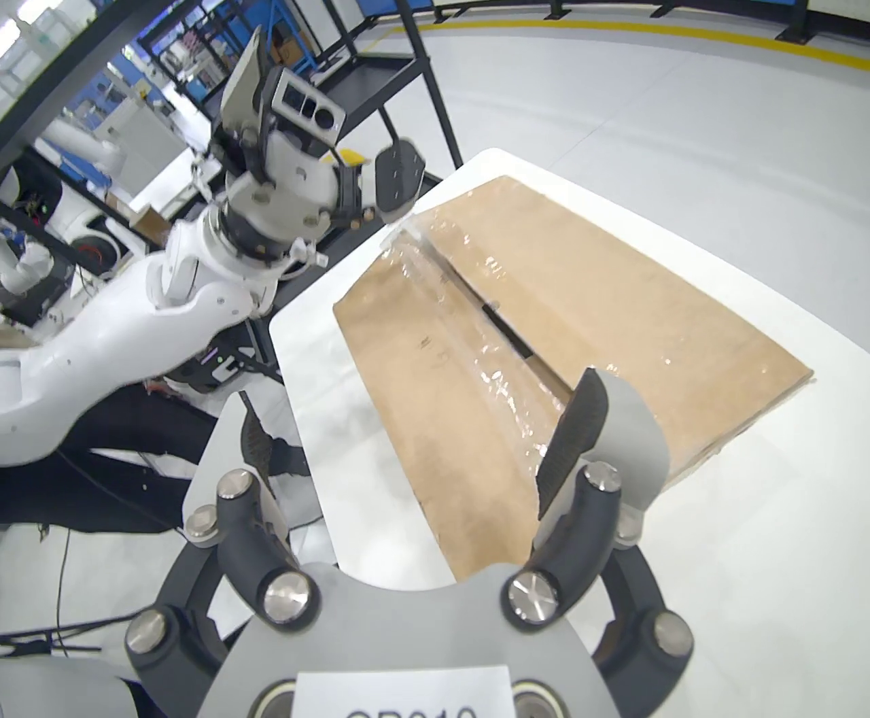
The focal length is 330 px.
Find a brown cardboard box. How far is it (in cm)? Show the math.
Location: (470, 415)
Edges: (388, 434), (678, 277)
Size in pixels = √((678 - 388)² + (434 - 277)²) = 330 px
Physical size ≈ 24.3 cm
Depth = focal length × physical size / size in pixels = 330 × 24.3 / 330 = 24.3 cm
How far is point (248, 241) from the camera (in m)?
0.273
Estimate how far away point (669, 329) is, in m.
0.208
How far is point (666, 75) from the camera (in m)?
1.337
